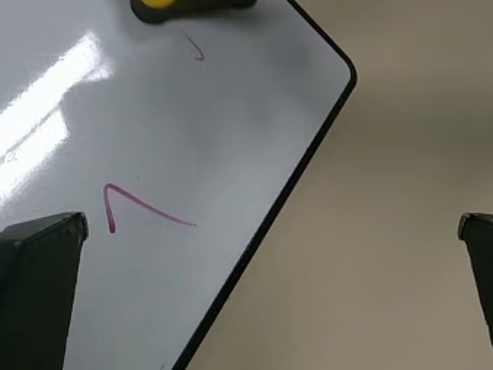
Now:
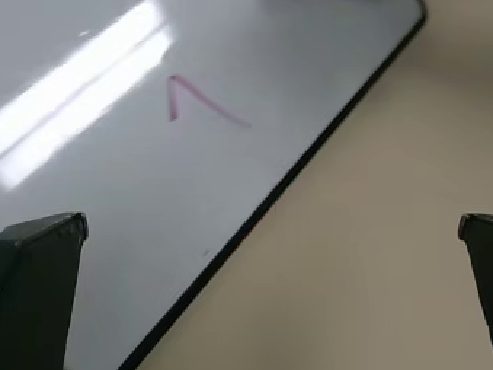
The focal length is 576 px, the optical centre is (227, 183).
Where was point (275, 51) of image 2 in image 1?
[210, 139]
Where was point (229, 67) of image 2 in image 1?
[165, 165]
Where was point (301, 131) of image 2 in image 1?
[246, 219]
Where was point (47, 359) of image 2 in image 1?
on the gripper
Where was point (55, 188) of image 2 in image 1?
out of view
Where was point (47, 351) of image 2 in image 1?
on the gripper
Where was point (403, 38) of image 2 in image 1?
[336, 103]
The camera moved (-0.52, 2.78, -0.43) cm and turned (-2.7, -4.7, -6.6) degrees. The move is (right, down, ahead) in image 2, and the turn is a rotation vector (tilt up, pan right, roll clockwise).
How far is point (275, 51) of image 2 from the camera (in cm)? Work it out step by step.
Same point in image 1: (210, 139)
Lens distortion: small
With the camera's turn undone = (210, 139) rotated by (2.7, 4.7, 6.6) degrees = (264, 113)
Shift in y = 113 − 51 = 62 px
Pixels from centre = 113 − 183 = -70 px
Depth = (focal length × move down − pixels from centre × move ahead) ÷ shift = (576 × 2.78 − (-70) × (-0.43)) ÷ 62 = (1601.28 − 30.1) ÷ 62 = 1571.18 ÷ 62 = 25.3 cm
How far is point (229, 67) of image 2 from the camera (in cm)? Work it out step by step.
Same point in image 1: (165, 165)
Lens distortion: small
With the camera's turn undone = (165, 165) rotated by (2.7, 4.7, 6.6) degrees = (216, 134)
Shift in y = 134 − 67 = 67 px
Pixels from centre = 134 − 183 = -49 px
Depth = (focal length × move down − pixels from centre × move ahead) ÷ shift = (576 × 2.78 − (-49) × (-0.43)) ÷ 67 = (1601.28 − 21.07) ÷ 67 = 1580.21 ÷ 67 = 23.6 cm
